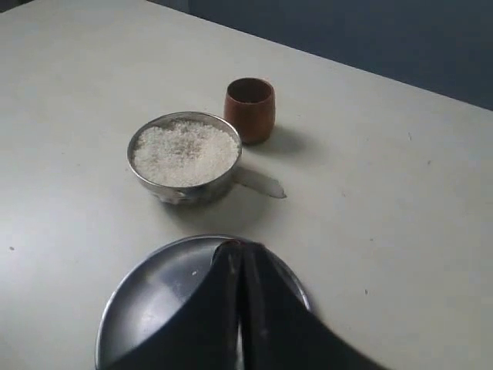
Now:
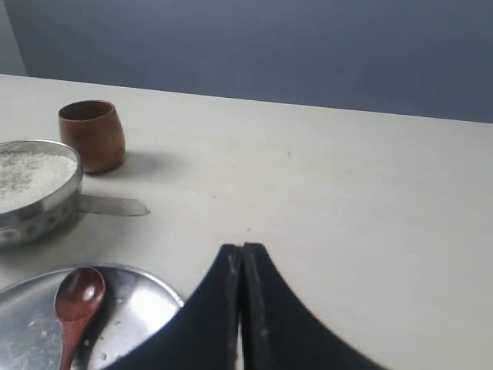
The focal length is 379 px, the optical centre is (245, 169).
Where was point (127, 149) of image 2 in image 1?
[275, 124]
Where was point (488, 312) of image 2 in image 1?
out of view
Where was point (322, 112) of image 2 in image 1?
[477, 116]
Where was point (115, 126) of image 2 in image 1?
[271, 108]
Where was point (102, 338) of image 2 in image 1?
hidden
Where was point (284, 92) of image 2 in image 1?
[440, 66]
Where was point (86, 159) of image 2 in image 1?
[242, 133]
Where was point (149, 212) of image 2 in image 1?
[285, 196]
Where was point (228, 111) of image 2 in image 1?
[374, 94]
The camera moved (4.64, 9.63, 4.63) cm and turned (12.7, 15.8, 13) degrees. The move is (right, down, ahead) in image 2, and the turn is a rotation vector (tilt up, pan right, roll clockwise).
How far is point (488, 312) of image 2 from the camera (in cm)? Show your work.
In image 1: out of view, so can't triangulate
Depth ≈ 31.9 cm
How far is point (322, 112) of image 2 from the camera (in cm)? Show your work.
In image 1: (477, 116)
Lens distortion: small
Corrected for the turn = (477, 116) rotated by (-12.7, -15.8, -13) degrees = (343, 168)
Disparity in y = 168 − 112 = 56 px
Pixels from centre = 168 − 169 = -1 px
Depth = (focal length × move down − pixels from centre × move ahead) / disparity = (379 × 9.63 − (-1) × 4.63) / 56 = (3649.77 − (-4.63)) / 56 = 3654.4 / 56 = 65.3 cm
